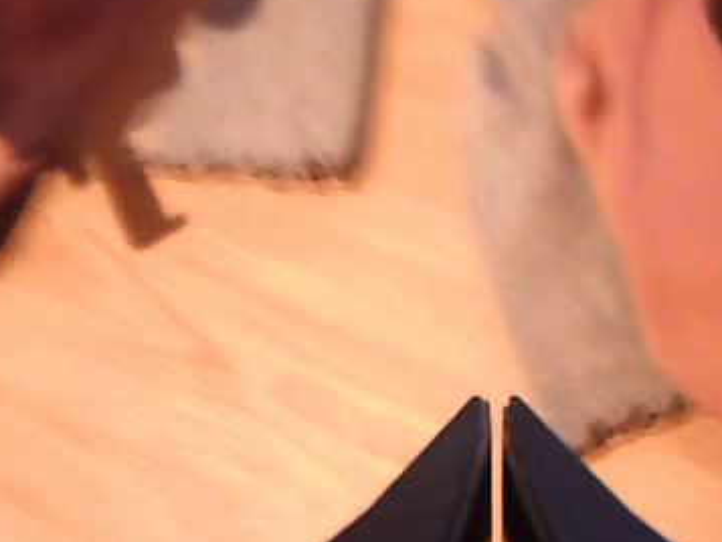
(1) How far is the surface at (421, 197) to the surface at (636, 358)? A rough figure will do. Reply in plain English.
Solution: 96 mm or so.
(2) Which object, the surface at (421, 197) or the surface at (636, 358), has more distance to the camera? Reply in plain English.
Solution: The surface at (421, 197) is further away.
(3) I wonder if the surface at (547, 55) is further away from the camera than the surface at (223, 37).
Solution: No
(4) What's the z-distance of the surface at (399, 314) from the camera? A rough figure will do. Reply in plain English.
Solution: That's 302 mm.
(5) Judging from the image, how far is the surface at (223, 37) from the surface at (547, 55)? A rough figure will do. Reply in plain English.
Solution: I'd say 134 mm.
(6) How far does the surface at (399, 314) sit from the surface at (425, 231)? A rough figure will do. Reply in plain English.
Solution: ~31 mm
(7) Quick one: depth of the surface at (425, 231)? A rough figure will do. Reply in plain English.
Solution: It's 312 mm away.
